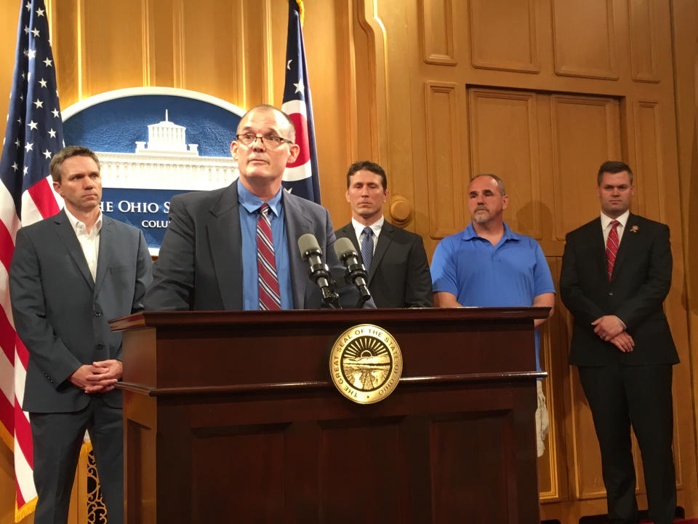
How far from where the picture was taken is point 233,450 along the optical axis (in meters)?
1.77

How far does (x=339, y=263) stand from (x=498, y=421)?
0.76 m

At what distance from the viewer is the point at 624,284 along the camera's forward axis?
4.07m

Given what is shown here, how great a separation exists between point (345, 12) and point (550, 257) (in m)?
1.93

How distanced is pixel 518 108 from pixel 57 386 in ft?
10.4

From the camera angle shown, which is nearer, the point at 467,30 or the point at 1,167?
the point at 1,167

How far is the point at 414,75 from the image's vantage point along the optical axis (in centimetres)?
454

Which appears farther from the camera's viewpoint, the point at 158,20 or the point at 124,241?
the point at 158,20

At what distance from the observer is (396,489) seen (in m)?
1.88

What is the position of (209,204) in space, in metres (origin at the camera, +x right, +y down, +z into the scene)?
(-0.42, -0.17, 2.31)

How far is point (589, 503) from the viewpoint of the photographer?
460 centimetres

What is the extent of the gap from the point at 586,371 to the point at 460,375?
236cm

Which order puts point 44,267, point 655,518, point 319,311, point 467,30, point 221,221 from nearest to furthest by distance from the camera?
point 319,311, point 221,221, point 44,267, point 655,518, point 467,30

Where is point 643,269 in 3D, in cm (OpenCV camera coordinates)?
(156, 4, 409)

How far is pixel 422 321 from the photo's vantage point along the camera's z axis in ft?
6.38

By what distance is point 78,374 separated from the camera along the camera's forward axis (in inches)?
121

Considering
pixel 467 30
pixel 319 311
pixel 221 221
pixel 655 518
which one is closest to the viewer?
pixel 319 311

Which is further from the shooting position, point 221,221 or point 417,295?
point 417,295

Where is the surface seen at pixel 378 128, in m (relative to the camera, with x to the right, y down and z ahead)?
(0.17, -0.76, 4.38)

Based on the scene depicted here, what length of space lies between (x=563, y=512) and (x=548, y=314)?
2946 mm

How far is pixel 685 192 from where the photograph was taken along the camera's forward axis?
16.3ft

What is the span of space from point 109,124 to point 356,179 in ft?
4.48

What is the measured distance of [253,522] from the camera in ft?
5.79
